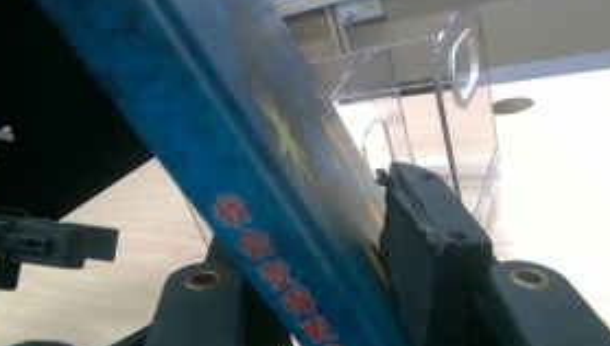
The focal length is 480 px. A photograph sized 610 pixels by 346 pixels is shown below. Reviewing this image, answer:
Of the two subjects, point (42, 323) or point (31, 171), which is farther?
point (31, 171)

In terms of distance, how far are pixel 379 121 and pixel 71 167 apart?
52.06 inches

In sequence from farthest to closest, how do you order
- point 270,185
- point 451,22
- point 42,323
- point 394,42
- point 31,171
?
point 394,42 > point 31,171 > point 42,323 > point 451,22 > point 270,185

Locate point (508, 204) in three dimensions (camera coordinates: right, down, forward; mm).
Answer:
(158, 25, 372)

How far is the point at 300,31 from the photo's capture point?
1.836m

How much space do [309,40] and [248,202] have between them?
6.093ft

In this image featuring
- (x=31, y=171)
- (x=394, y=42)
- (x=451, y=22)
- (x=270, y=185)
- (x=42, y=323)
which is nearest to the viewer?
(x=270, y=185)

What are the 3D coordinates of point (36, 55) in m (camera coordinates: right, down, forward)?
(-0.783, -0.341, 1.352)

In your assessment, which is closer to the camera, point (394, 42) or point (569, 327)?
point (569, 327)

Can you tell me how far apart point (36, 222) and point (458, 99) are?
0.870 feet

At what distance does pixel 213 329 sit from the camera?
62 mm

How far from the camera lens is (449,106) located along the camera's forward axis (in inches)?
11.27

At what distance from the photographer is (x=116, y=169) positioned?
61.12 inches

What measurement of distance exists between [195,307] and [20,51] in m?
1.524

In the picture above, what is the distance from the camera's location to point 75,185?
4.685ft

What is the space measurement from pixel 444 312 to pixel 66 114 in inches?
60.96

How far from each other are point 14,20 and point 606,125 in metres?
1.452

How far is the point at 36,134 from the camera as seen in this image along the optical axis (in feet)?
4.388

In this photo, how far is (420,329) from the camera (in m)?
0.080

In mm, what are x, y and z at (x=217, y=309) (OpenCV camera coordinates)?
(-12, 19, 66)

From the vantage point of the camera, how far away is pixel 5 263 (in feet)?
0.996

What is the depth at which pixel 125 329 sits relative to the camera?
375 mm
